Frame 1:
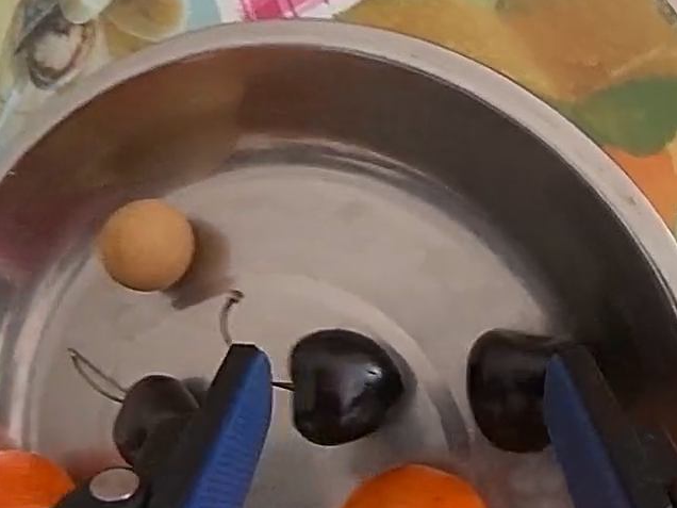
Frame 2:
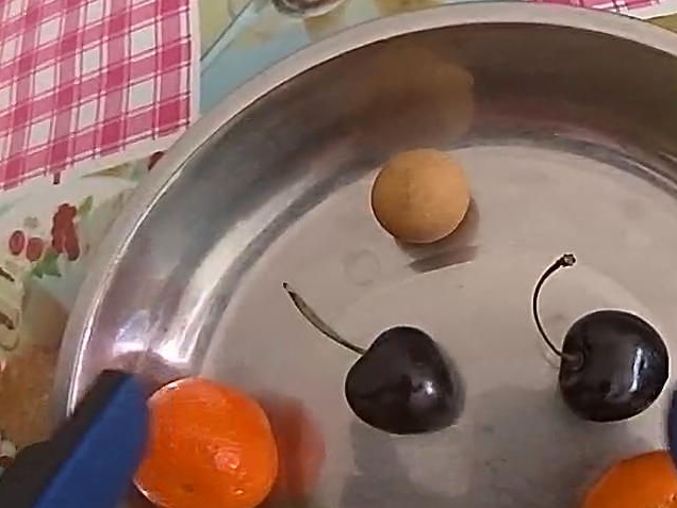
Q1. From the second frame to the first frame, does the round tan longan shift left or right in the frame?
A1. Left.

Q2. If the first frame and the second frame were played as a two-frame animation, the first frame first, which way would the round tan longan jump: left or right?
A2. Right.

